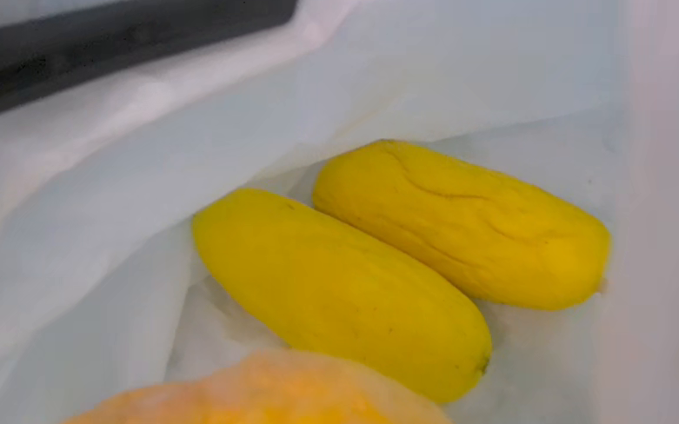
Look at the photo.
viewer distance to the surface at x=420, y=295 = 227 mm.
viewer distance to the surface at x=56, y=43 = 80 mm.
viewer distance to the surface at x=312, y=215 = 243 mm.
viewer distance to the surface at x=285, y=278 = 228 mm.
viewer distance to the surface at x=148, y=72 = 99 mm.
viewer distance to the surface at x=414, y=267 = 236 mm.
